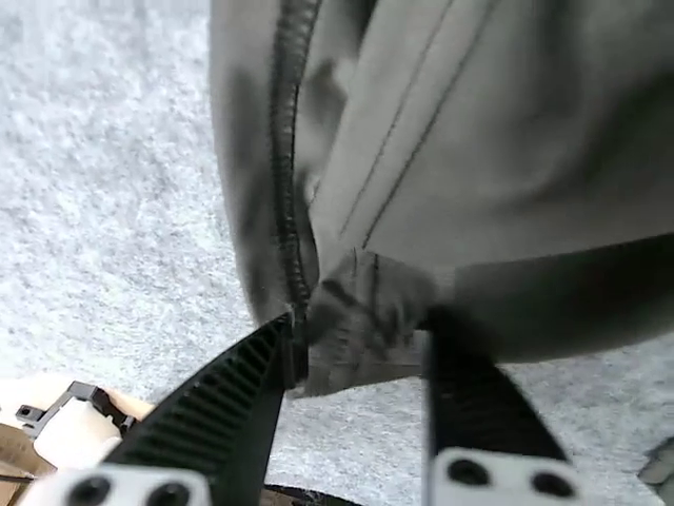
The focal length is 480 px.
Question: Tell me the distance from the viewpoint to the spot at column 433, row 191.
Answer: About 0.115 meters

Question: Please report the distance between the lens and the spot at column 537, row 58.
Answer: About 0.092 meters

Question: From where this photo was taken, how far away is the spot at column 420, row 176?
Answer: About 0.113 meters

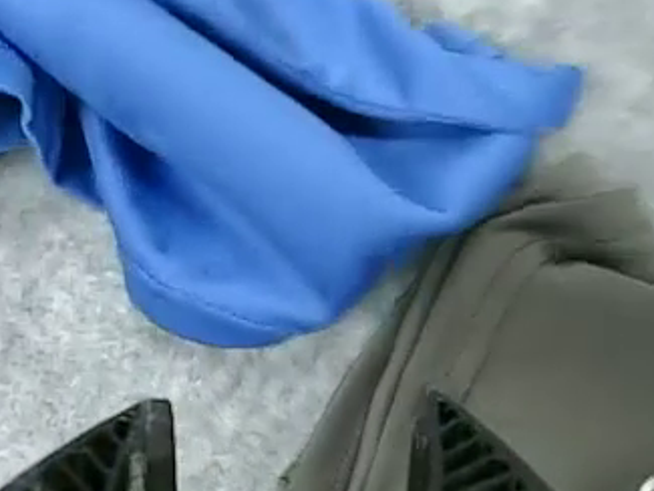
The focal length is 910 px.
Question: Tell me the distance from the viewpoint to the spot at column 562, row 53.
Answer: About 0.225 meters

Question: Please report the distance between the lens and the spot at column 516, row 141.
Answer: About 0.195 meters

Question: From where this photo was taken, how far away is the spot at column 516, row 276?
Answer: About 0.224 meters

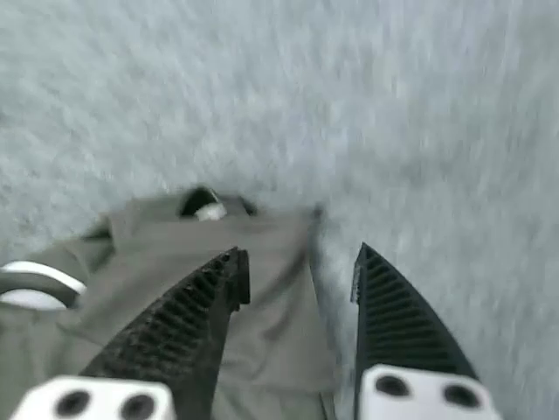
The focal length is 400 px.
Question: Tell me the distance from the viewpoint to the spot at column 316, row 351.
Answer: About 0.209 meters

Question: Please report the distance between the lens and the spot at column 389, row 143.
Answer: About 0.201 meters

Question: From where this photo was taken, how far away is the spot at column 100, row 46?
Answer: About 0.203 meters

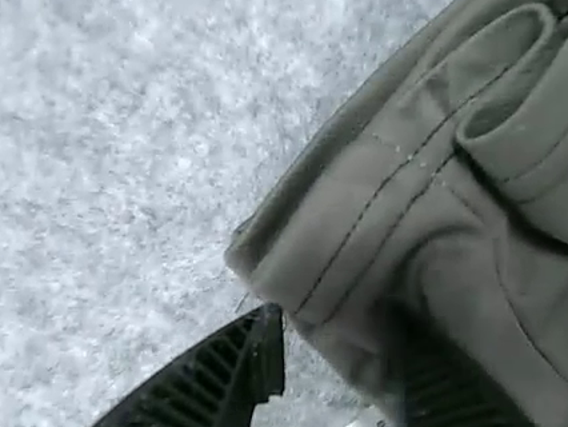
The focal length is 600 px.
Question: Tell me the distance from the viewpoint to the spot at column 412, row 372.
Answer: About 0.104 meters

Question: Please report the distance between the lens and the spot at column 564, row 348.
Answer: About 0.141 meters

Question: From where this photo was taken, how far away is the spot at column 384, row 7?
Answer: About 0.132 meters

